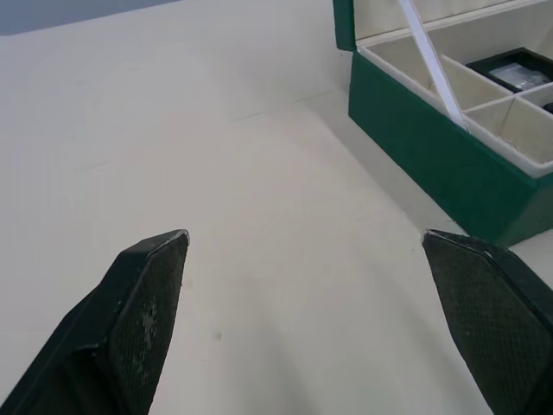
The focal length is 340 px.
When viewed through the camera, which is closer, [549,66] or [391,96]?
[391,96]

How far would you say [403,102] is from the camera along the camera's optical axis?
0.737 ft

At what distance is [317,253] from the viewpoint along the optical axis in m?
0.205

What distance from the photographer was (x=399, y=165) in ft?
0.829

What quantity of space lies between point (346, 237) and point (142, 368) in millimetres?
163

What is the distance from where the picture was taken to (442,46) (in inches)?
11.13

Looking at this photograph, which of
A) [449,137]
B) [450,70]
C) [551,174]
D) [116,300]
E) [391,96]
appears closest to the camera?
[116,300]

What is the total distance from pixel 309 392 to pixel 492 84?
0.823ft

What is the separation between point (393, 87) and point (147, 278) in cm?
21.5

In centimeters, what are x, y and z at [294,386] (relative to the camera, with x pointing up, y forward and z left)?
(-8.2, 15.8, -0.9)

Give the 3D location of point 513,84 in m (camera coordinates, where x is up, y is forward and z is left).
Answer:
(0.107, 0.292, -0.208)

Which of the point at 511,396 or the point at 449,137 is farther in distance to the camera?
the point at 449,137

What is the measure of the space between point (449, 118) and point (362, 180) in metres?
0.072

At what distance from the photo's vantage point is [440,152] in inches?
8.16

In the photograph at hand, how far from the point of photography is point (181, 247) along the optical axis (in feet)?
0.310

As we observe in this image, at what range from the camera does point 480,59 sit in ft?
1.008

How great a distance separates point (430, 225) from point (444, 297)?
13.7 centimetres

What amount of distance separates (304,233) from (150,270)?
153mm

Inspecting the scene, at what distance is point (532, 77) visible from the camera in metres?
0.293

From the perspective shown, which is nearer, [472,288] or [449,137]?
[472,288]

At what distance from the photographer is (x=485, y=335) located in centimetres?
7.3

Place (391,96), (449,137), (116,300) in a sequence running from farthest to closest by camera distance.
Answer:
(391,96) → (449,137) → (116,300)

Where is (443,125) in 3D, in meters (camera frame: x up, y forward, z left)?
(0.048, 0.197, -0.098)
